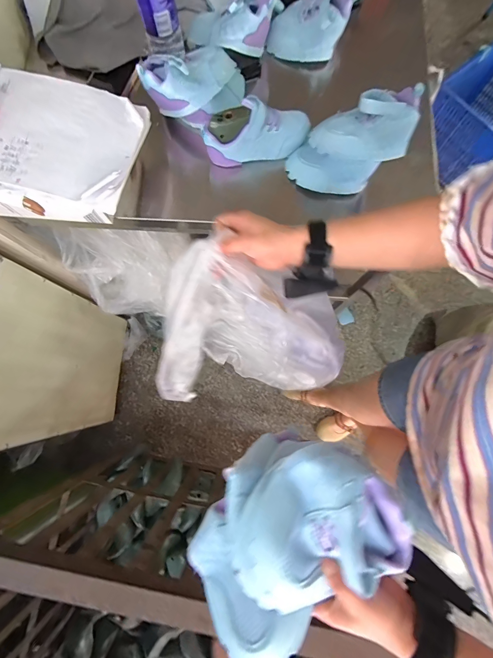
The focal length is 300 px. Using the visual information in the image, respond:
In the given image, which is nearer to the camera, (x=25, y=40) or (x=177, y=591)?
(x=177, y=591)

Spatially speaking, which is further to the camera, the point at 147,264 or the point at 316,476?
the point at 147,264

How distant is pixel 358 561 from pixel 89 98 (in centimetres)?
67.8

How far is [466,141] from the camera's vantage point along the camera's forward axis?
1.198 m

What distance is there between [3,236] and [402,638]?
83.7 cm

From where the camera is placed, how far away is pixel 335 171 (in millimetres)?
499

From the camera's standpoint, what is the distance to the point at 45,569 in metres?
0.402

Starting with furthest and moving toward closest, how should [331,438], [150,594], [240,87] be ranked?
[331,438] > [240,87] > [150,594]

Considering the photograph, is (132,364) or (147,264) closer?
(147,264)

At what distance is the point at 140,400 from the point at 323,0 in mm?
1256

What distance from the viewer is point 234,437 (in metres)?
1.177

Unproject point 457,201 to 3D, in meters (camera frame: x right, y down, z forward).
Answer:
(0.208, -0.126, 0.292)

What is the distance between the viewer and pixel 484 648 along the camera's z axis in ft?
0.929

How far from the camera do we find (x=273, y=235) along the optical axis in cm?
36.6

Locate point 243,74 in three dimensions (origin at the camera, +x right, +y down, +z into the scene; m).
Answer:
(-0.006, -0.496, 0.577)

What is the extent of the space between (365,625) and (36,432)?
2.492 ft

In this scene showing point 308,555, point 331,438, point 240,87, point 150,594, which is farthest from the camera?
point 331,438

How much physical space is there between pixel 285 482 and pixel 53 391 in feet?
2.373

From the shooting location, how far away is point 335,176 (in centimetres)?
50.4

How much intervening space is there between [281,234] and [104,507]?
943 millimetres

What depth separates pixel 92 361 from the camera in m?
0.947

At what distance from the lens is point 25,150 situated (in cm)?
43.9

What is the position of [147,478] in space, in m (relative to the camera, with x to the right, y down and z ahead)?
(-0.276, 0.418, 0.825)
